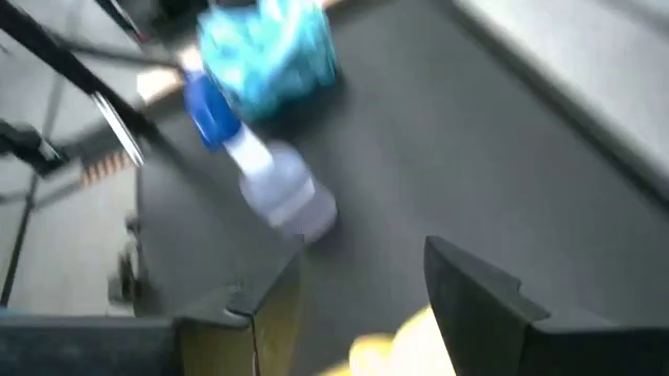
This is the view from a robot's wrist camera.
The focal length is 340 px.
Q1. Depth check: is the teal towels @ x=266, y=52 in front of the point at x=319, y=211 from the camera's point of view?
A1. no

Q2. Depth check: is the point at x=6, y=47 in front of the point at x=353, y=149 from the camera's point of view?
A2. no

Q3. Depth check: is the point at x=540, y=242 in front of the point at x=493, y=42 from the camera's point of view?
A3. yes

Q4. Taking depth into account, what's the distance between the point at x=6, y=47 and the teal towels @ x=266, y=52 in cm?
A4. 367.1 centimeters

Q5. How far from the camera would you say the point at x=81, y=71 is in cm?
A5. 66.9 centimeters

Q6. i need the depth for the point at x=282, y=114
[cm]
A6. 66.1 centimeters

